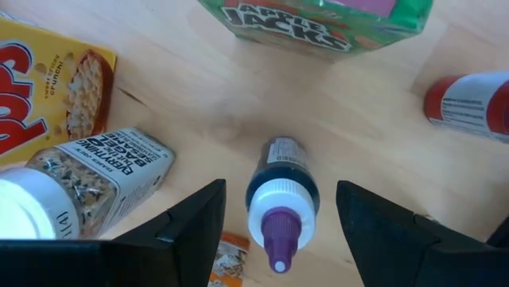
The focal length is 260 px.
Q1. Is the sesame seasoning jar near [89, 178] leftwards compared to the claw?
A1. Yes

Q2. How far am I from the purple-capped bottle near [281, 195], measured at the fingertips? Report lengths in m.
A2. ~0.009 meters

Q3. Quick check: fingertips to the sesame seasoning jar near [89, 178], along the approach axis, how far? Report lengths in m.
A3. ~0.014 meters

